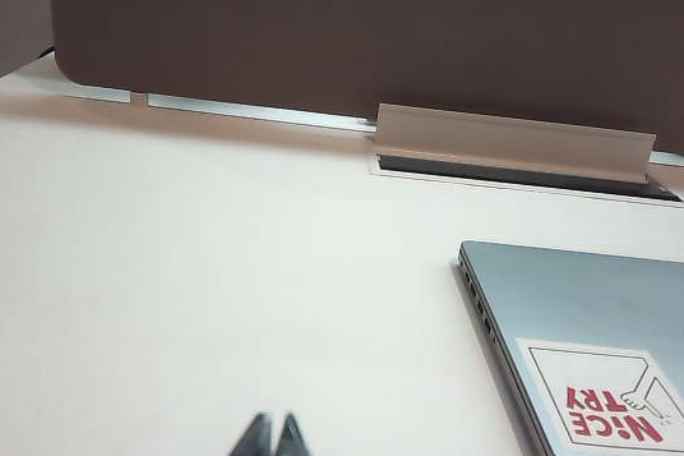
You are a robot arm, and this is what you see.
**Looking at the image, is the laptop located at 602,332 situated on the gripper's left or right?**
right

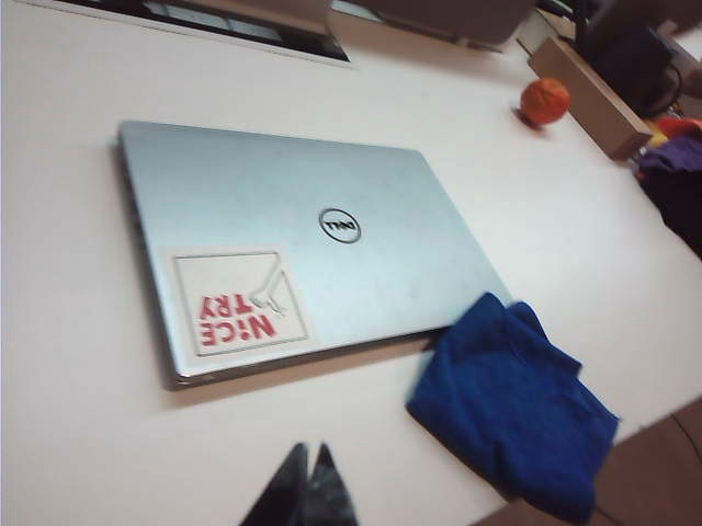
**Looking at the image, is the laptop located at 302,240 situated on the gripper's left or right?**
left

